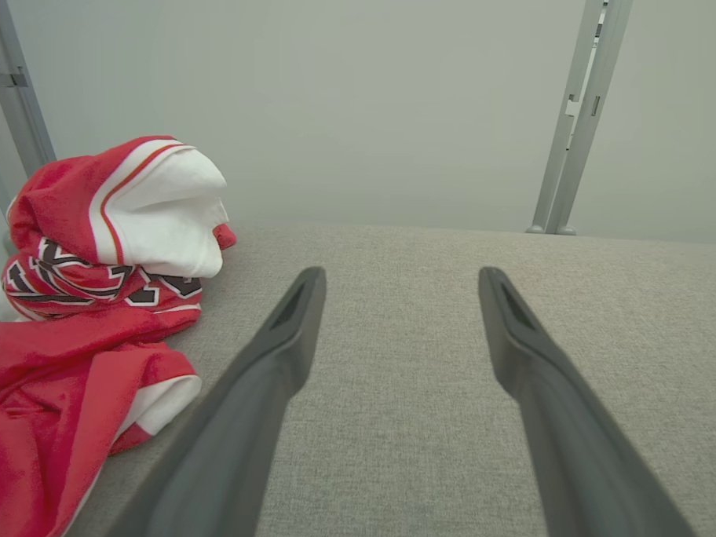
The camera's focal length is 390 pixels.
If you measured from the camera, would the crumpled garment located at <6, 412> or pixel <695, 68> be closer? the crumpled garment located at <6, 412>
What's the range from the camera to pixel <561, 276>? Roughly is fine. around 36 centimetres
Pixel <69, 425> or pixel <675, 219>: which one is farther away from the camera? pixel <675, 219>
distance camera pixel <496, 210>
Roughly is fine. around 77 centimetres
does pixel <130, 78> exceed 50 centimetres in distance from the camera yep
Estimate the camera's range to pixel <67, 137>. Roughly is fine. around 75 centimetres
